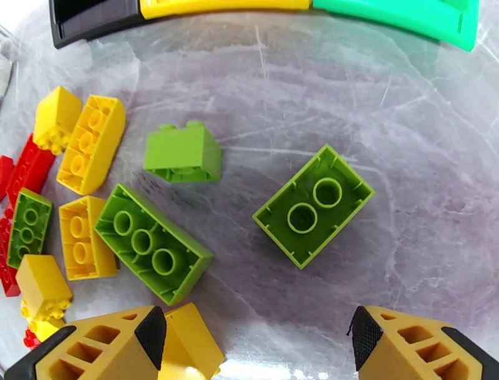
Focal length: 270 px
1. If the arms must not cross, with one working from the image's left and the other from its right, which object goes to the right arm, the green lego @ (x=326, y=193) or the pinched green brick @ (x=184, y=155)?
the green lego
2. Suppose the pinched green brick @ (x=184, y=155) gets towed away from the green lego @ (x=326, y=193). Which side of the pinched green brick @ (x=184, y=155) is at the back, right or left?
right
